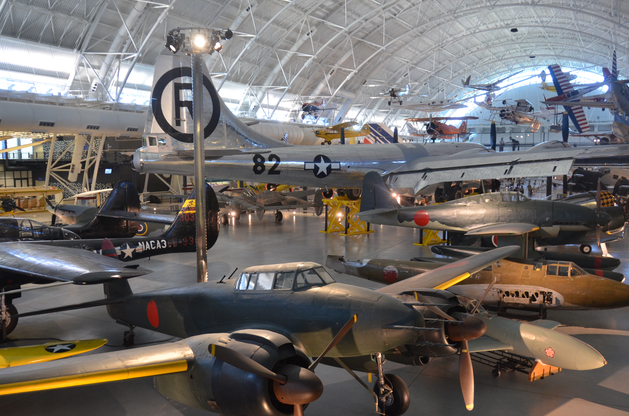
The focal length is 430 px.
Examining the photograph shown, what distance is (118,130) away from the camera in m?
28.3

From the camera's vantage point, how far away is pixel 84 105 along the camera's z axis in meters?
29.7

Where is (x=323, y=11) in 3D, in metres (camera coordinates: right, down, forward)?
(0.79, -17.64, 39.48)

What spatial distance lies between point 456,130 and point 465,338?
48202 mm

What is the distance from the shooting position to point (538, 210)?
1157 centimetres

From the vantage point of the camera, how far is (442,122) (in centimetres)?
5023

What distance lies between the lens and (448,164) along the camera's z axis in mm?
15987

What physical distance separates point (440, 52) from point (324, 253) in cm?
4969

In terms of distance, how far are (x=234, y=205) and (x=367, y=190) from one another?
13.5 meters

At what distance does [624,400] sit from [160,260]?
13819 millimetres

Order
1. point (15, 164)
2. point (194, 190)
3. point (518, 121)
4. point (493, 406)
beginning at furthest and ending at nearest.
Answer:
point (518, 121), point (15, 164), point (194, 190), point (493, 406)

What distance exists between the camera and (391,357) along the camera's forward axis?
5487 mm

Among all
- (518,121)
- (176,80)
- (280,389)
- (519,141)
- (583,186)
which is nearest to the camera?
(280,389)

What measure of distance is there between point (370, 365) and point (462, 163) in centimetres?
1171

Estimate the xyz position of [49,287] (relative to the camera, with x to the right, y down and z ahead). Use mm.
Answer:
(-6139, 1851, 9919)

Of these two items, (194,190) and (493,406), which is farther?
(194,190)

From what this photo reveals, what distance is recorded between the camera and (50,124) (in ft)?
81.8

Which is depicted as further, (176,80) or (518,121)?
(518,121)

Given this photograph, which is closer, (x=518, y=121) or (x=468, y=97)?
(x=518, y=121)

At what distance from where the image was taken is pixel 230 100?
43.2m

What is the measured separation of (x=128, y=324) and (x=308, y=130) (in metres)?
38.9

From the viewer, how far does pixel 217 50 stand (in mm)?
8446

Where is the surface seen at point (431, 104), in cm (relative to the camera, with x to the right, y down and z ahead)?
(1245, -1093, 4663)
